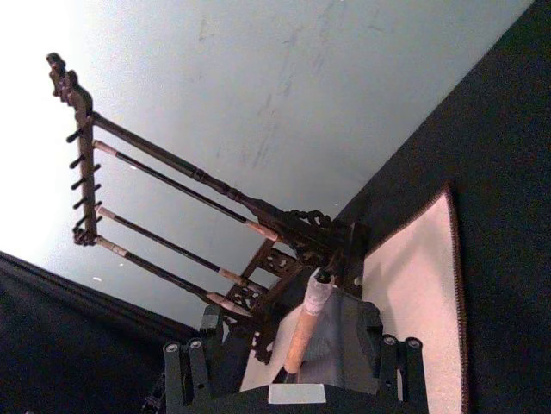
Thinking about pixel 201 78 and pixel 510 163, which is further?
pixel 201 78

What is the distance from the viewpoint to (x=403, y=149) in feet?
1.399

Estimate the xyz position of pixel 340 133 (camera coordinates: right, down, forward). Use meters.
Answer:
(0.091, -0.101, 0.460)

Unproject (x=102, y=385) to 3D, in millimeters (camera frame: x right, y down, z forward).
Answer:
(-508, 529, 1000)

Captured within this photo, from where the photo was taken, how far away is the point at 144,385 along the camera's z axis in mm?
1040

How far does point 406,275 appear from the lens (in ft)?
0.926

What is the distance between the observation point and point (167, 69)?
46.3 centimetres

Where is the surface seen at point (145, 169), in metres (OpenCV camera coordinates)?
(-0.134, -0.040, 0.357)

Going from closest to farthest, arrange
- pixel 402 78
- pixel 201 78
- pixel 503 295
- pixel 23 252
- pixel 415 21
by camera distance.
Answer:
pixel 503 295, pixel 415 21, pixel 402 78, pixel 201 78, pixel 23 252

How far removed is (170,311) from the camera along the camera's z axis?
1.105m

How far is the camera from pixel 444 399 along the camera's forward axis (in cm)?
19.0

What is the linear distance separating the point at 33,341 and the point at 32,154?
2.064 ft

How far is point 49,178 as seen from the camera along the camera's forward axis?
74.6cm

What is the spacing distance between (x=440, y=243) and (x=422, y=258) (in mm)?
21

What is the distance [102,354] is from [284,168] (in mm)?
915

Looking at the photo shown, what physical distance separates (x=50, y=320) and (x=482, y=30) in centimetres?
127.1

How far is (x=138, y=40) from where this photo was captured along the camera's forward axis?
1.455 feet

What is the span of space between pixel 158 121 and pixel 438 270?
0.455m

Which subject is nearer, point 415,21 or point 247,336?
point 415,21

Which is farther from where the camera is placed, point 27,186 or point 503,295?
point 27,186

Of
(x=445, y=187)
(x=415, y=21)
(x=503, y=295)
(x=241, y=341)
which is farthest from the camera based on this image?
(x=241, y=341)

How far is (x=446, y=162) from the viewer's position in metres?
0.313

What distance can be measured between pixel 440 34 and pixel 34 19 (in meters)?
0.523
